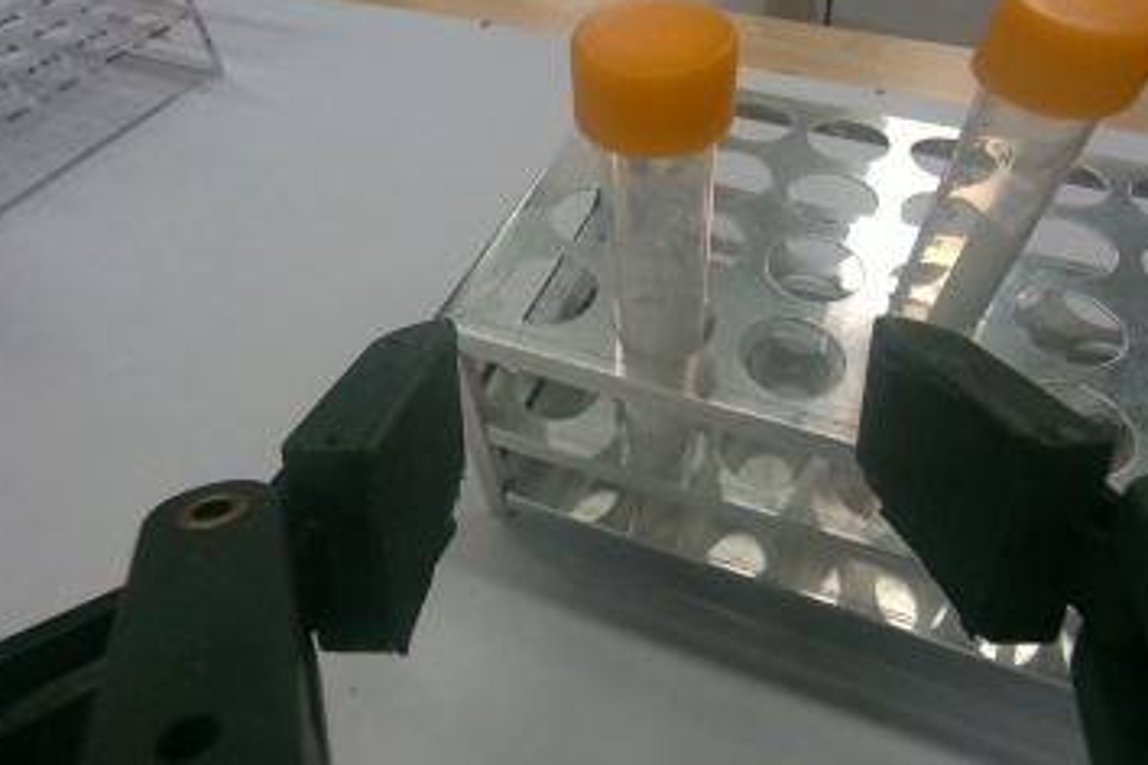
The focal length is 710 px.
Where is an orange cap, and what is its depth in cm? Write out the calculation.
Location: (653, 43)
Endpoints: (572, 77), (734, 77)
Span in the image = 734 - 572 = 162 px
Real span ≈ 2.0 cm
Distance from the camera = focal length · real span / span in the image = 710 · 2.0 / 162 = 8.8 cm
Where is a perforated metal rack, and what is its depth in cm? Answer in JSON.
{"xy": [1146, 316], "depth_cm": 12.7}
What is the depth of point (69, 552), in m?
0.181
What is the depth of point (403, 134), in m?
0.302
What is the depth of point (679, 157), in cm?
8.8
